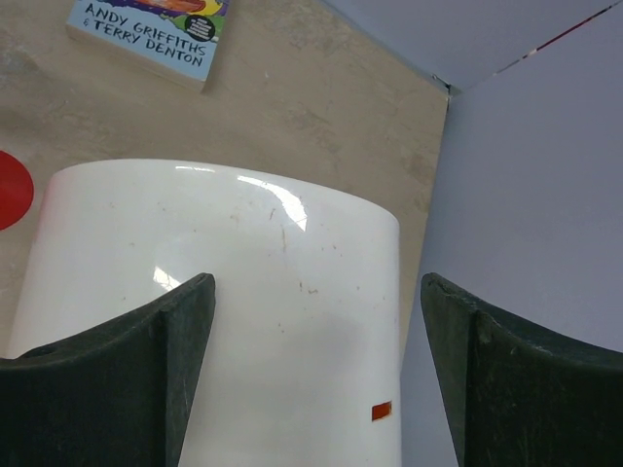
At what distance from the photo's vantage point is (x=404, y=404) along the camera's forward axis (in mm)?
508

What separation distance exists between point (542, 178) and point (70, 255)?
19.28 inches

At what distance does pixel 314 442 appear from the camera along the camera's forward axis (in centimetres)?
16.0

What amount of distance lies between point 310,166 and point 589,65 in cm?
36.3

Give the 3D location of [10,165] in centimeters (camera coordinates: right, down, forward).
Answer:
(-26.6, -6.3, 32.6)

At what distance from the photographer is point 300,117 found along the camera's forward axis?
0.477 m

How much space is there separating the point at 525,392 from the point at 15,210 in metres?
0.392

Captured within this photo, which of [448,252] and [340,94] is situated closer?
[340,94]

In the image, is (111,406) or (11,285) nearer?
(111,406)

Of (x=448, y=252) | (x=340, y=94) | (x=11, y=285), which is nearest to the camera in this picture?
(x=11, y=285)

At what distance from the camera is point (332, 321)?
0.172m

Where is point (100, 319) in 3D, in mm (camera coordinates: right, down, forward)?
(-86, 32, 150)

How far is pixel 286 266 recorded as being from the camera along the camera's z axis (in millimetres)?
168

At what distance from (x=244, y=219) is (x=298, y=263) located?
0.030m

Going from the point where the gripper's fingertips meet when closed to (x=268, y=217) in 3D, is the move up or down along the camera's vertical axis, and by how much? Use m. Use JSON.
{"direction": "up", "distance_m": 0.025}

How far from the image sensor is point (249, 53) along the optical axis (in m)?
0.456

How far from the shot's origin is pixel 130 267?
0.508 ft

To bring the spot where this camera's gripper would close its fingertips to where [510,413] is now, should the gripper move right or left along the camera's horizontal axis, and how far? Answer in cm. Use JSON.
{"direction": "right", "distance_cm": 4.2}

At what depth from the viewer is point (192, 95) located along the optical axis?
414 mm

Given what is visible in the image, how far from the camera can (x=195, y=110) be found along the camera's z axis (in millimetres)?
413

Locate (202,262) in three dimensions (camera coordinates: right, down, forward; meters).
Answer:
(-0.048, 0.010, 0.159)

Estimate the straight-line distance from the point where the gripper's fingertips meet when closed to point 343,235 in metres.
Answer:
0.039

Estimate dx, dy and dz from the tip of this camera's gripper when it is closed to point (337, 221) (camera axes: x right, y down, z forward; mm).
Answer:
(10, -24, 33)

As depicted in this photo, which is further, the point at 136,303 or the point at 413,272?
the point at 413,272

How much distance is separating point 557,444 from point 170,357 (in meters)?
0.092

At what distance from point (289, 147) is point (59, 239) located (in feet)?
1.081

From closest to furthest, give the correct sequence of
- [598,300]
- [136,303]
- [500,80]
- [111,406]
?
[111,406]
[136,303]
[598,300]
[500,80]
